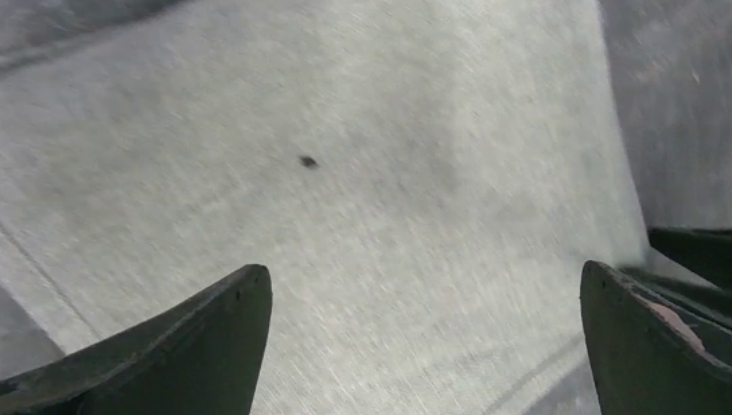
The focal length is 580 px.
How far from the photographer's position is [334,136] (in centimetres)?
23.2

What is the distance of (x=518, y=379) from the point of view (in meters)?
0.305

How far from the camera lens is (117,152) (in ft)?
0.659

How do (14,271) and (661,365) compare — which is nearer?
(661,365)

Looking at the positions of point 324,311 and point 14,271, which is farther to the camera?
point 324,311

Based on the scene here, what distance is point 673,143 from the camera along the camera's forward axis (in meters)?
0.319

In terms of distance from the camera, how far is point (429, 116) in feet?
0.810

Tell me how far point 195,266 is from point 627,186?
8.95 inches

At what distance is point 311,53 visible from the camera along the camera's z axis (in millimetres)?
220

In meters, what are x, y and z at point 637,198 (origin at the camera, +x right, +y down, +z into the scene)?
(0.154, -0.005, 0.315)

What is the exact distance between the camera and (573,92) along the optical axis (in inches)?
10.83

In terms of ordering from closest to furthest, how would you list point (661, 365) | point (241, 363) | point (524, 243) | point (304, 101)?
1. point (661, 365)
2. point (241, 363)
3. point (304, 101)
4. point (524, 243)

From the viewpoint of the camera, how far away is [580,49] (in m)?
0.272

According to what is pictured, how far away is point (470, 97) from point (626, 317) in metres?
0.160

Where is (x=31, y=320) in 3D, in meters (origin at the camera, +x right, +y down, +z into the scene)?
(-0.108, 0.037, 0.201)

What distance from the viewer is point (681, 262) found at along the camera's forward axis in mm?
311

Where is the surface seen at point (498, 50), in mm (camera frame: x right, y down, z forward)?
(59, -69, 252)

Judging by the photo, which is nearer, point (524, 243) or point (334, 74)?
point (334, 74)

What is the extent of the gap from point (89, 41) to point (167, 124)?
0.034m

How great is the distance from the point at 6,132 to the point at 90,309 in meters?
0.063

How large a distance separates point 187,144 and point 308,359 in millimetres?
101

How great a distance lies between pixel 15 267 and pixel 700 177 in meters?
0.348

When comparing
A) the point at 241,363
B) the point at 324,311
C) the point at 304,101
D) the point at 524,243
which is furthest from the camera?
the point at 524,243
